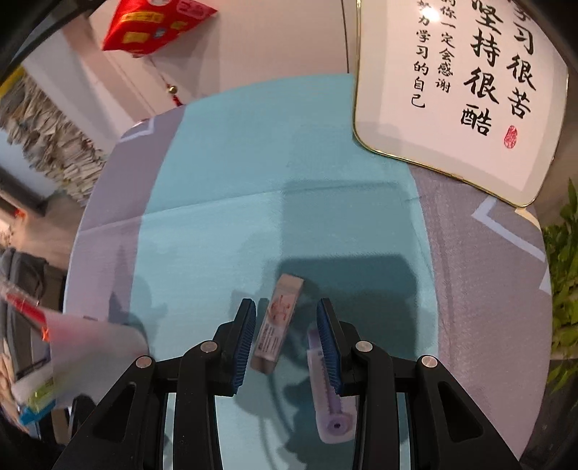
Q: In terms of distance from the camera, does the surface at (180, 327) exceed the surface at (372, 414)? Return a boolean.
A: True
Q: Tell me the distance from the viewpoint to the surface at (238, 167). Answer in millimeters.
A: 186
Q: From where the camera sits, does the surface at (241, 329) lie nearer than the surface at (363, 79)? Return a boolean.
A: True
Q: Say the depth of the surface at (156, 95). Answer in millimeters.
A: 406
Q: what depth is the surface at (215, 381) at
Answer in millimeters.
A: 63
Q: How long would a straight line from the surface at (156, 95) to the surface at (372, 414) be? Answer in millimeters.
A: 677
